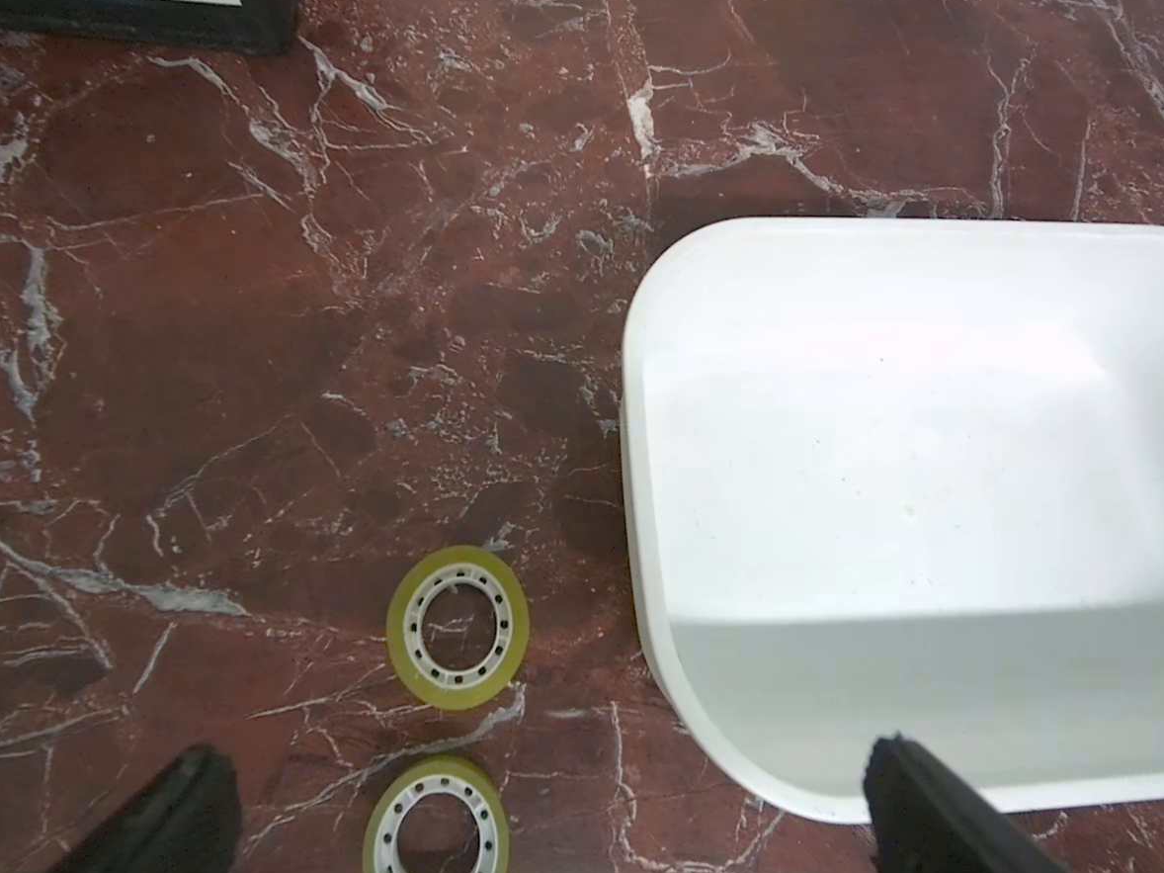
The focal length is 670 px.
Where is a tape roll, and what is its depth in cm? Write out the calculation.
Location: (449, 686)
Opposite edges: (386, 627), (528, 627)
Span in the image = 528 − 386 = 142 px
Physical span ≈ 4.5 cm
Distance from the camera = focal length × physical span / span in the image = 670 × 4.5 / 142 = 21.2 cm
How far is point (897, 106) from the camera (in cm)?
33.6
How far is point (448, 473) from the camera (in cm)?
24.9
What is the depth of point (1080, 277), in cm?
25.1
